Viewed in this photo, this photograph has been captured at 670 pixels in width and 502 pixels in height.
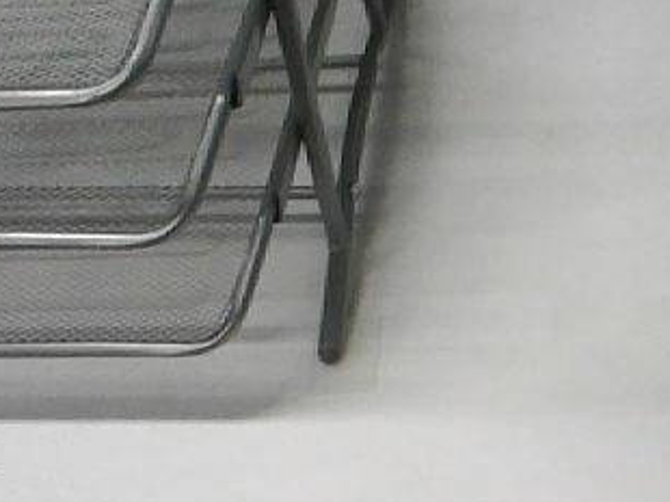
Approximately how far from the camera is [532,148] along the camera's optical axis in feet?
1.75

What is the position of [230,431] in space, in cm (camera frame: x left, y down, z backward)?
(4.4, 7.7, -45.4)

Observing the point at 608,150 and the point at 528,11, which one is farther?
the point at 528,11

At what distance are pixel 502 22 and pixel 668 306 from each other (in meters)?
0.22

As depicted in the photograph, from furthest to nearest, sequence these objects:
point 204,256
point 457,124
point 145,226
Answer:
point 457,124 > point 204,256 > point 145,226

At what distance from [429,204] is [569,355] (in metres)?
0.12

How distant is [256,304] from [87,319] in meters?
0.08

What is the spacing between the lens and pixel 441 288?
483 millimetres

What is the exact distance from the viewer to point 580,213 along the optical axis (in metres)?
0.50

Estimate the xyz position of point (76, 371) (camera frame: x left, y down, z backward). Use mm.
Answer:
(116, 55, -495)

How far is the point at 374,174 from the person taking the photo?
0.54 metres

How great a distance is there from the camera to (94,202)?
1.808 ft

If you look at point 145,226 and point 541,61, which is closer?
point 145,226

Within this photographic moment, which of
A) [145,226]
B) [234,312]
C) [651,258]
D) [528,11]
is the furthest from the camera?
[528,11]

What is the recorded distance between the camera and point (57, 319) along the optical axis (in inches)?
20.04

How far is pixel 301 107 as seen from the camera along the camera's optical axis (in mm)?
457

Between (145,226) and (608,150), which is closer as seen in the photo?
(145,226)

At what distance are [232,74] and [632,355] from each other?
19.7 centimetres

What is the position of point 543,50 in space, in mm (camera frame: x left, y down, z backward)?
(-114, -109, -582)

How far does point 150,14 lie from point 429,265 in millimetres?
190

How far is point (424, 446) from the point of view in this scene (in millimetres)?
428

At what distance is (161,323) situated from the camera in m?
0.49

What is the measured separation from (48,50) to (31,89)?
0.02 metres
